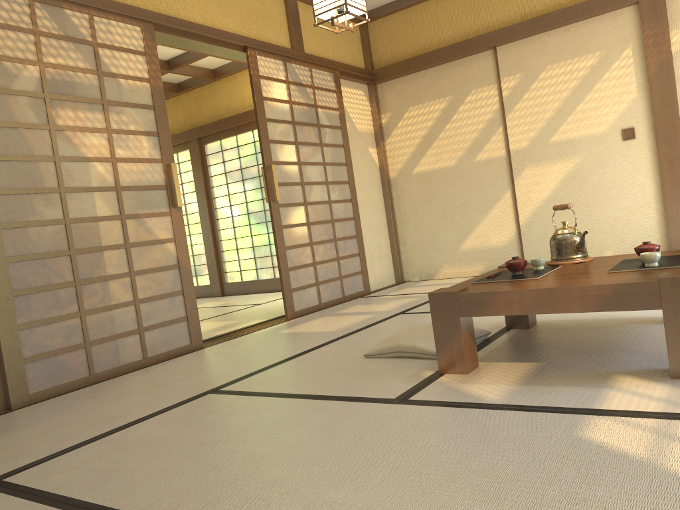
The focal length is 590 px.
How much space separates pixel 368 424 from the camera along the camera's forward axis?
2007 millimetres

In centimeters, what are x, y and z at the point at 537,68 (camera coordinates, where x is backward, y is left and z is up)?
(-557, -187, 176)

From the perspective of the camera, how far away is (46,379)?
10.5 feet

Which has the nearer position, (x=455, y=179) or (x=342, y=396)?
(x=342, y=396)

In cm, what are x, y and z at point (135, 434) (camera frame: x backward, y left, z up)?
(-228, 79, -69)

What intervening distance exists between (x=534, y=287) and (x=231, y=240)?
626 centimetres

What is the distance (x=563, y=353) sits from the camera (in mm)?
2546

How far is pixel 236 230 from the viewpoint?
8.03 meters

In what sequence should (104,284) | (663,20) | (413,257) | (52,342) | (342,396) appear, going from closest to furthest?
1. (342,396)
2. (52,342)
3. (104,284)
4. (663,20)
5. (413,257)

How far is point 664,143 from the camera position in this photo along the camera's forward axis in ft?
16.3

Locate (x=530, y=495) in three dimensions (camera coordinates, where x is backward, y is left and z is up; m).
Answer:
(-1.35, -0.44, -0.55)

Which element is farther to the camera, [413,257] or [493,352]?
[413,257]

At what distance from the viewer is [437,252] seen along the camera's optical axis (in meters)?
6.39

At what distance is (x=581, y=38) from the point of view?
532 centimetres

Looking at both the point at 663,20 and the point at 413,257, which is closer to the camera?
the point at 663,20

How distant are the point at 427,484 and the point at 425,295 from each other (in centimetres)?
372

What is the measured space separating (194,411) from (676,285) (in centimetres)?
190

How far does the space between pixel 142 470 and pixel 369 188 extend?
478 cm

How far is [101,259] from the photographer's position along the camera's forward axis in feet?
11.6

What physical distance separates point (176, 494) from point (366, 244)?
4671mm

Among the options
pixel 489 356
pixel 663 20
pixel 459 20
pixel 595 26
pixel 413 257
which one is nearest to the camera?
pixel 489 356

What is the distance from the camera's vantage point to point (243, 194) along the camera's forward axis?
7.88 metres

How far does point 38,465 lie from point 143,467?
0.47m
